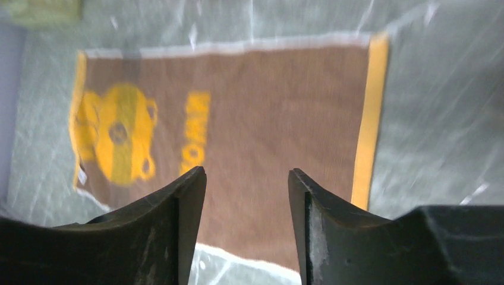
<question>how far left-right is the small white label at (82, 177) relative to the hand
Tell me briefly.</question>
<answer>Probably 12.0 inches left.</answer>
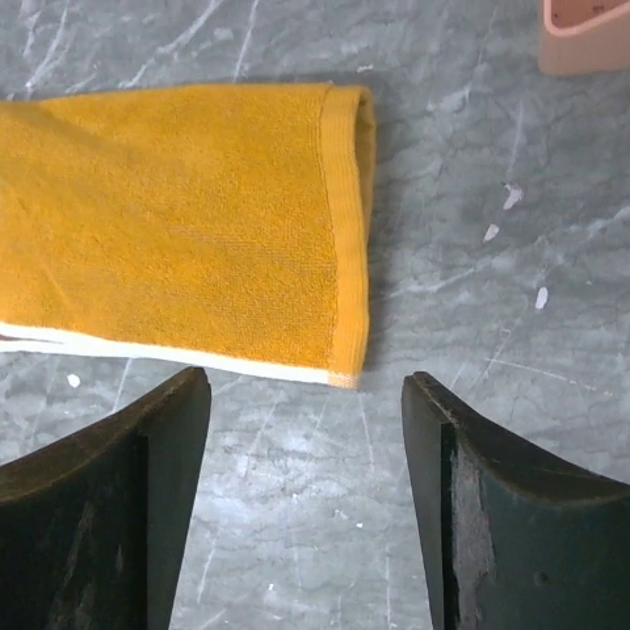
<question>how far left-right is the mustard-yellow towel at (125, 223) relative to the hand
Tell me briefly.</question>
<answer>Probably 3.5 inches left.</answer>
